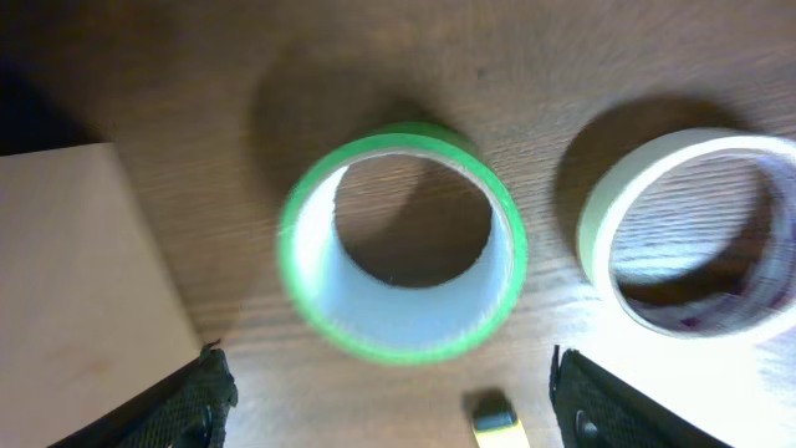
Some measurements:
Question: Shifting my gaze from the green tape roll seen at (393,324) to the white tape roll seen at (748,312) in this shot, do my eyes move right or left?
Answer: Right.

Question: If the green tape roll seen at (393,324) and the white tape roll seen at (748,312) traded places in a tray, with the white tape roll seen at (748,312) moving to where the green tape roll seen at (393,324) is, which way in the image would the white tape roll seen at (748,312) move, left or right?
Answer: Left.

